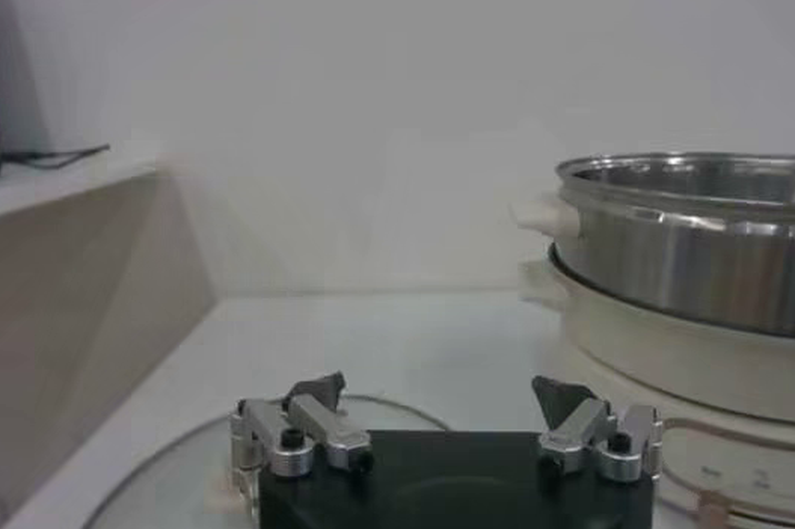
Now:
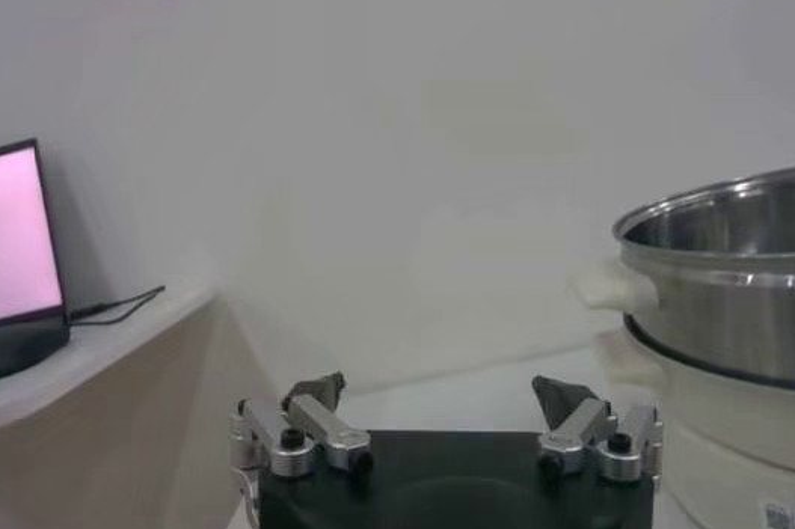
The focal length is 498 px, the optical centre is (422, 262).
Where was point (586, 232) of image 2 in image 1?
[536, 182]
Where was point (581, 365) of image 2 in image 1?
[505, 303]
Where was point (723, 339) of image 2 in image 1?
[627, 269]
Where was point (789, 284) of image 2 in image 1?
[692, 225]
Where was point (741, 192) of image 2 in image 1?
[674, 165]
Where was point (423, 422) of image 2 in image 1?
[348, 326]
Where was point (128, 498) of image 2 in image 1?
[39, 356]
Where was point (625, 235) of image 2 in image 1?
[565, 175]
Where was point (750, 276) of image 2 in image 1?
[663, 215]
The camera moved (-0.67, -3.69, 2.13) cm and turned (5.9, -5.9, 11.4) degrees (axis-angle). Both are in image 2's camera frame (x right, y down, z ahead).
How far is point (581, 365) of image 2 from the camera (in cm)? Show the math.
In image 1: (505, 303)
Lens distortion: small
Without the rotation = (505, 303) rotated by (-5.9, 5.9, -11.4) degrees = (572, 333)
Shift in y = 333 - 365 = -32 px
Pixels from centre = 333 - 262 = 71 px
Depth = (focal length * move down - pixels from centre * move ahead) / shift = (498 * (-3.69) - 71 * 2.13) / (-32) = (-1837.62 - 151.23) / (-32) = -1988.85 / (-32) = 62.2 cm
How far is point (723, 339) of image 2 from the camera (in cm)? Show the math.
In image 1: (627, 269)
Lens distortion: small
Without the rotation = (627, 269) rotated by (-5.9, 5.9, -11.4) degrees = (693, 274)
Shift in y = 274 - 339 = -65 px
Pixels from centre = 274 - 262 = 12 px
Depth = (focal length * move down - pixels from centre * move ahead) / shift = (498 * (-3.69) - 12 * 2.13) / (-65) = (-1837.62 - 25.56) / (-65) = -1863.18 / (-65) = 28.7 cm
